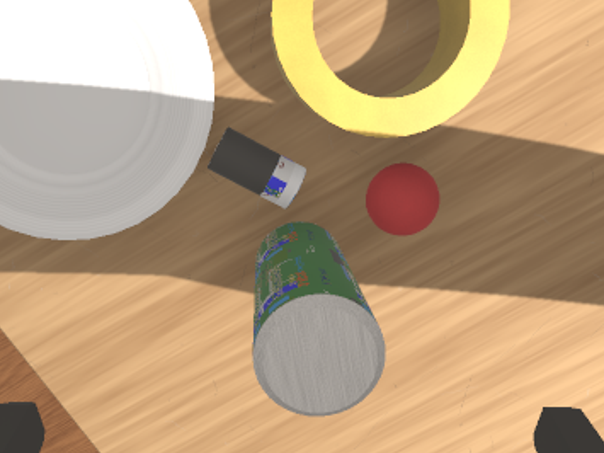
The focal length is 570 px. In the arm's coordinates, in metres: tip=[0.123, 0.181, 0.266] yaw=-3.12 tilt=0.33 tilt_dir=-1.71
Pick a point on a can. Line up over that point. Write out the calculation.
Can: at (312, 324)
Going straight down, the gripper lands at: (270, 206)
Error right in the image ≈ 0.014 m
Error up in the image ≈ -0.019 m
Image right, in the arm's axes = (cos(yaw), sin(yaw)) = (cos(-3.12), sin(-3.12)) = (-1.000, -0.022)
Image up, in the arm's axes = (-sin(yaw), cos(yaw)) = (0.022, -1.000)
Move = error right · image right + error up · image up = 0.014 · (-1.000, -0.022) + (-0.019) · (0.022, -1.000) = (-0.014, 0.019) m
Goal = tip + move = (0.123, 0.181) + (-0.014, 0.019) = (0.109, 0.200) m
Distance to move = √((-0.014)² + 0.019²) = 0.024 m
Already lined up (within 0.02 m)? 0.024 ≥ 0.02, so no
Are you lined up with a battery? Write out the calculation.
Battery: at (257, 167)
Going straight down, the gripper lands at: (270, 206)
Error right in the image ≈ -0.007 m
Error up in the image ≈ 0.026 m
Image right, in the arm's axes = (cos(yaw), sin(yaw)) = (cos(-3.12), sin(-3.12)) = (-1.000, -0.022)
Image up, in the arm's axes = (-sin(yaw), cos(yaw)) = (0.022, -1.000)
Move = error right · image right + error up · image up = -0.007 · (-1.000, -0.022) + 0.026 · (0.022, -1.000) = (0.008, -0.026) m
Goal = tip + move = (0.123, 0.181) + (0.008, -0.026) = (0.131, 0.155) m
Distance to move = √(0.008² + (-0.026)²) = 0.027 m
Lined up (within 0.02 m)? 0.027 ≥ 0.02, so no
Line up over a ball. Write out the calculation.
Ball: at (402, 200)
Going straight down, the gripper lands at: (270, 206)
Error right in the image ≈ 0.069 m
Error up in the image ≈ 0.011 m
Image right, in the arm's axes = (cos(yaw), sin(yaw)) = (cos(-3.12), sin(-3.12)) = (-1.000, -0.022)
Image up, in the arm's axes = (-sin(yaw), cos(yaw)) = (0.022, -1.000)
Move = error right · image right + error up · image up = 0.069 · (-1.000, -0.022) + 0.011 · (0.022, -1.000) = (-0.069, -0.013) m
Goal = tip + move = (0.123, 0.181) + (-0.069, -0.013) = (0.054, 0.168) m
Distance to move = √((-0.069)² + (-0.013)²) = 0.070 m
Already lined up (within 0.02 m)? 0.070 ≥ 0.02, so no
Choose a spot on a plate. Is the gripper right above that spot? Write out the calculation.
Plate: at (51, 80)
Going straight down, the gripper lands at: (270, 206)
Error right in the image ≈ -0.119 m
Error up in the image ≈ 0.072 m
Image right, in the arm's axes = (cos(yaw), sin(yaw)) = (cos(-3.12), sin(-3.12)) = (-1.000, -0.022)
Image up, in the arm's axes = (-sin(yaw), cos(yaw)) = (0.022, -1.000)
Move = error right · image right + error up · image up = -0.119 · (-1.000, -0.022) + 0.072 · (0.022, -1.000) = (0.121, -0.069) m
Goal = tip + move = (0.123, 0.181) + (0.121, -0.069) = (0.244, 0.112) m
Distance to move = √(0.121² + (-0.069)²) = 0.139 m
Lined up (within 0.02 m)? 0.139 ≥ 0.02, so no
